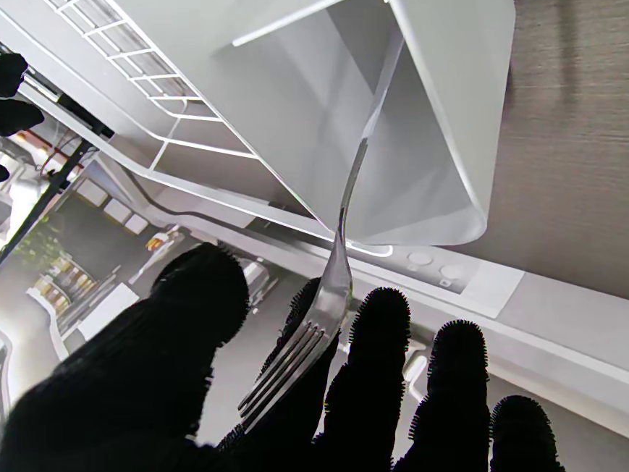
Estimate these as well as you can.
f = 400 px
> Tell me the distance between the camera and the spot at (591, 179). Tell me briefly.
Roughly 21.5 cm.
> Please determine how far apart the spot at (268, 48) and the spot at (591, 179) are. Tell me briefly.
roughly 19.9 cm
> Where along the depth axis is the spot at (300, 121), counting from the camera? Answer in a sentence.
The spot at (300, 121) sits about 12.0 cm away.
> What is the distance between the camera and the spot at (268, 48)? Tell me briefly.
Roughly 10.8 cm.
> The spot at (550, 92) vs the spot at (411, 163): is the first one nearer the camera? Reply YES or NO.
NO
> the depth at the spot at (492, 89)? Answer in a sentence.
It's about 11.6 cm away.
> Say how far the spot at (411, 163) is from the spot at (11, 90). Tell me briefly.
Roughly 28.9 cm.
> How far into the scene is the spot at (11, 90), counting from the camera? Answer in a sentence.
That's 28.1 cm.
